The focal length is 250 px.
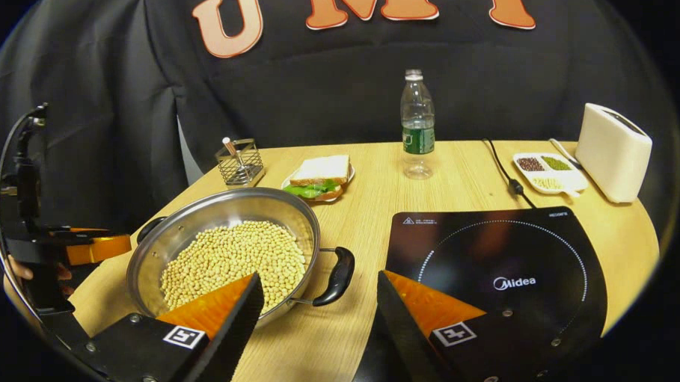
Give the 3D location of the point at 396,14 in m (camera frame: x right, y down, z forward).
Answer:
(0.165, -0.510, 0.447)

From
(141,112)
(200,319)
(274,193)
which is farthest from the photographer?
(141,112)

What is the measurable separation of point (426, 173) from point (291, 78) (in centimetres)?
51.0

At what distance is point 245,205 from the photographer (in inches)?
14.53

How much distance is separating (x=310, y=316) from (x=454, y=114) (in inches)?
25.92

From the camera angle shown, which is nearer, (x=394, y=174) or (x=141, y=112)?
(x=394, y=174)

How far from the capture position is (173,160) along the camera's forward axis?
78.8 cm

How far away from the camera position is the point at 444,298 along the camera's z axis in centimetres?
10.4

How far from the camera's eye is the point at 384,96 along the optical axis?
627mm

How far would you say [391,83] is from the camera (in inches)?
23.45

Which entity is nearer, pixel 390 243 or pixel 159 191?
pixel 390 243

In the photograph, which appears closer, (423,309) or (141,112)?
(423,309)

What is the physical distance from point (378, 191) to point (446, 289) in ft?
0.955

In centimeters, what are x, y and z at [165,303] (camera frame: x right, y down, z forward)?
(-21.8, 17.5, 21.6)

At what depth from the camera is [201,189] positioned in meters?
0.577

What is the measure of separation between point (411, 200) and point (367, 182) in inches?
4.45

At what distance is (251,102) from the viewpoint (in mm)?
732

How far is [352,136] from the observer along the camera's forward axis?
737 millimetres

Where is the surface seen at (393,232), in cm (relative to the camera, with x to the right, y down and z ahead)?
(6.6, 5.7, 28.5)

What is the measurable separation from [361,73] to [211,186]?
0.550 m

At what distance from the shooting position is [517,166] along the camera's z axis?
0.400m

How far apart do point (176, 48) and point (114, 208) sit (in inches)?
28.44

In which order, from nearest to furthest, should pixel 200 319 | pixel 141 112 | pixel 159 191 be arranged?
pixel 200 319 < pixel 141 112 < pixel 159 191
